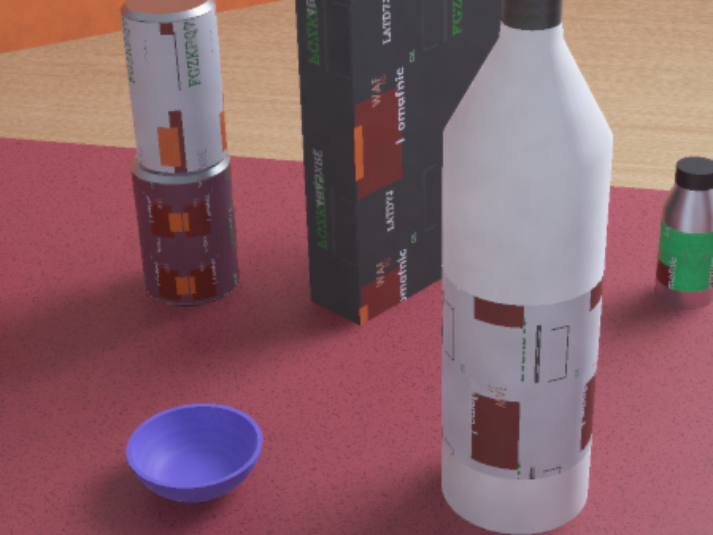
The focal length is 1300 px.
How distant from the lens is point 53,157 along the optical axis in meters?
1.224

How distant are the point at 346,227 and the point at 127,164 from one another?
14.22 inches

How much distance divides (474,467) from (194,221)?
311mm

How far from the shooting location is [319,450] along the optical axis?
82.8 cm

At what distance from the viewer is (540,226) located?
2.148 ft

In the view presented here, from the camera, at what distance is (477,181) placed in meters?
0.654

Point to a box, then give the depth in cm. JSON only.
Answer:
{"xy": [396, 54], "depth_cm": 87.9}

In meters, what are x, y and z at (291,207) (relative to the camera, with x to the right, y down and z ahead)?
(-0.056, -0.052, 1.122)

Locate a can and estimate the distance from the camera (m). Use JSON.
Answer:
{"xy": [186, 234], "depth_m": 0.948}

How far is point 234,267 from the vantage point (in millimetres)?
991

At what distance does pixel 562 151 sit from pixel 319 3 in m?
0.271

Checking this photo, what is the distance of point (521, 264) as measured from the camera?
666 millimetres

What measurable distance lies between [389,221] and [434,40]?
133mm

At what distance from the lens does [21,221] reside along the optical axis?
1.113 meters

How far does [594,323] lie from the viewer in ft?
2.322

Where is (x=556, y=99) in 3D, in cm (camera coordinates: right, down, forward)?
(9.9, -8.3, 64.0)
